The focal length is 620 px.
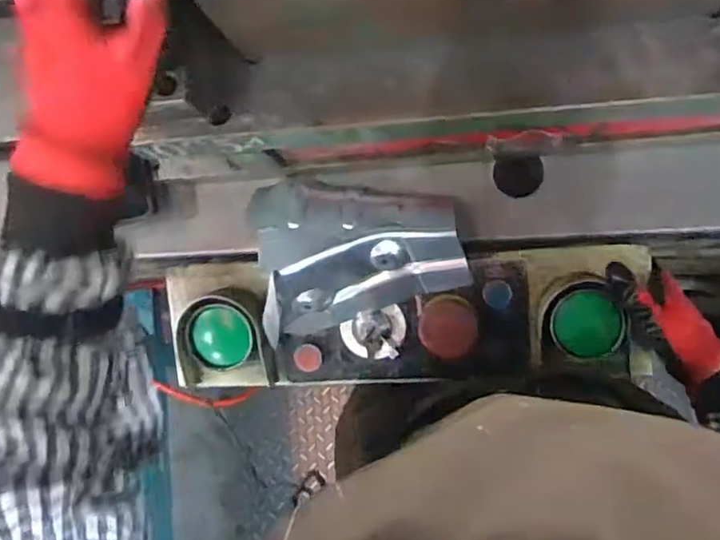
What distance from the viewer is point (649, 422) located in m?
0.311

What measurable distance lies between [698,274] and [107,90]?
0.953 m

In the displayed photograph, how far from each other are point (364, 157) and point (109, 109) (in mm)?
305

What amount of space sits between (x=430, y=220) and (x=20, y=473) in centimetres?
37.4

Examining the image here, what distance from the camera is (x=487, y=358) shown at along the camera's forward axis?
0.625 meters

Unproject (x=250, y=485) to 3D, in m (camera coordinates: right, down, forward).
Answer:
(-0.237, 0.473, 1.399)

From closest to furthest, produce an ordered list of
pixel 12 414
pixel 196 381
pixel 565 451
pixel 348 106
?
pixel 565 451 → pixel 12 414 → pixel 348 106 → pixel 196 381

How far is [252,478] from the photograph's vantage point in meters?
1.401

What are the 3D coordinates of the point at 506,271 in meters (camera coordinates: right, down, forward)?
(0.148, 0.001, 0.619)

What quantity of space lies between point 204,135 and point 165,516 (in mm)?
797

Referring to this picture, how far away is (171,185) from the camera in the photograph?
2.175 feet

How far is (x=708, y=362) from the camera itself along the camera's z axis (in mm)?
493

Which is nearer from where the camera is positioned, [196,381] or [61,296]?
[61,296]

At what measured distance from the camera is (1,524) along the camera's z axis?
0.310 metres

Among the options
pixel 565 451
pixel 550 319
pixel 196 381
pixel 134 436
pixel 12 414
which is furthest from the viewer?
pixel 196 381

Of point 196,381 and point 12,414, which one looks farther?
point 196,381

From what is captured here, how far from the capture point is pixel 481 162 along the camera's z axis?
617 millimetres

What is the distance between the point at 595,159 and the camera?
1.935 feet

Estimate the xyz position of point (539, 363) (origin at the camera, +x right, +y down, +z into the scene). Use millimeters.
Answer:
(179, 94, 608)

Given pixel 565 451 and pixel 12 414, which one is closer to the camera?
pixel 565 451

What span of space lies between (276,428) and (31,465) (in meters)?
1.086

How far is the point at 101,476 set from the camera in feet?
1.166

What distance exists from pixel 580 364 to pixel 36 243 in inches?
18.43
